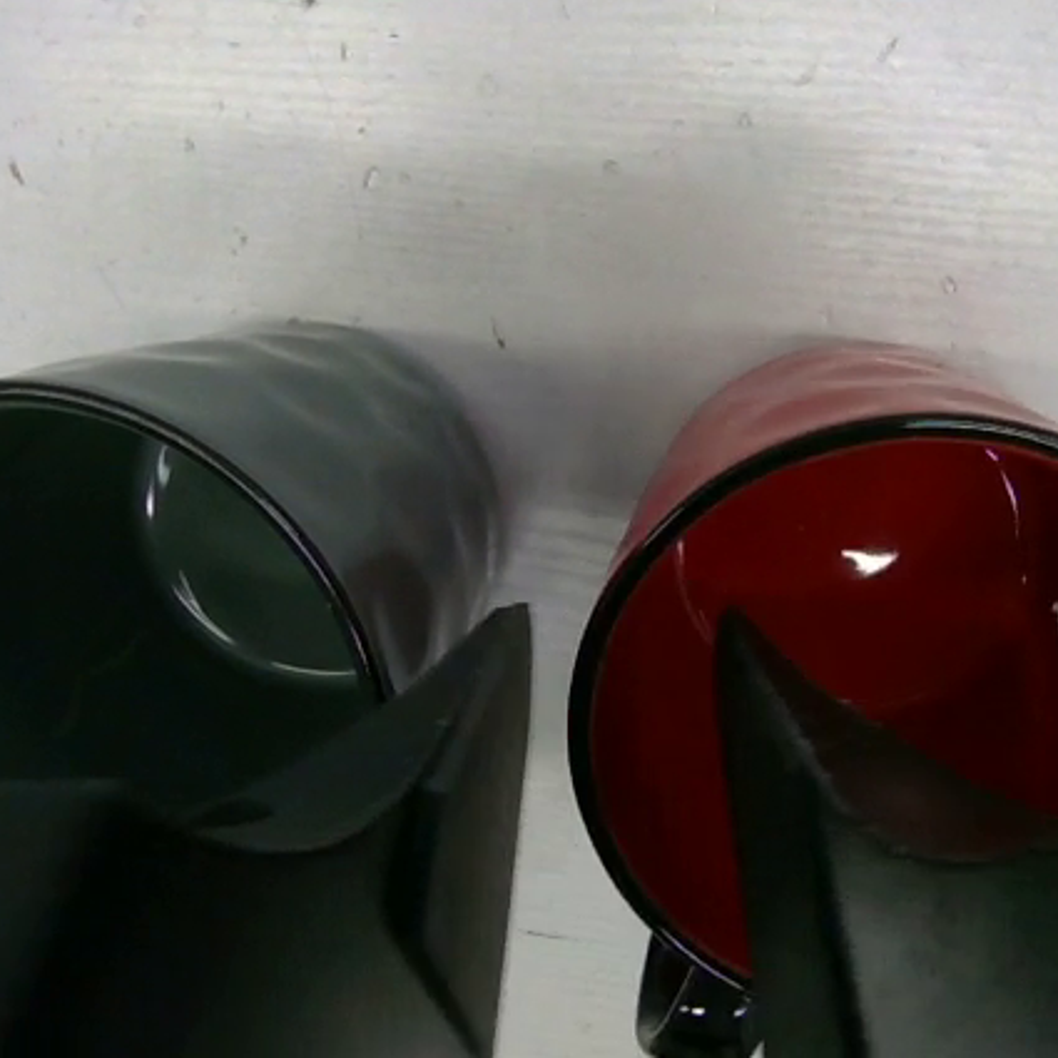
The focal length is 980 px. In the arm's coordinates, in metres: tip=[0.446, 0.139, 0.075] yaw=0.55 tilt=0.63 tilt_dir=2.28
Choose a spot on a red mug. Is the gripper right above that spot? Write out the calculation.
Red mug: pixel (932, 660)
Going straight down, the gripper lands at: (618, 593)
Gap right in the picture: about 0.058 m
Gap up in the picture: about -0.031 m
Picture right, in the arm's axes = (cos(yaw), sin(yaw)) = (cos(0.55), sin(0.55)) = (0.853, 0.523)
Picture up, in the arm's axes = (-sin(yaw), cos(yaw)) = (-0.523, 0.853)
Move = gap right * picture right + gap up * picture up = 0.058 * (0.853, 0.523) + (-0.031) * (-0.523, 0.853) = (0.066, 0.004) m
Target = tip + move = (0.446, 0.139) + (0.066, 0.004) = (0.512, 0.143) m
Distance to move = sqrt(0.066^2 + 0.004^2) = 0.066 m
Lined up (within 0.02 m)? 0.066 >= 0.02, so no
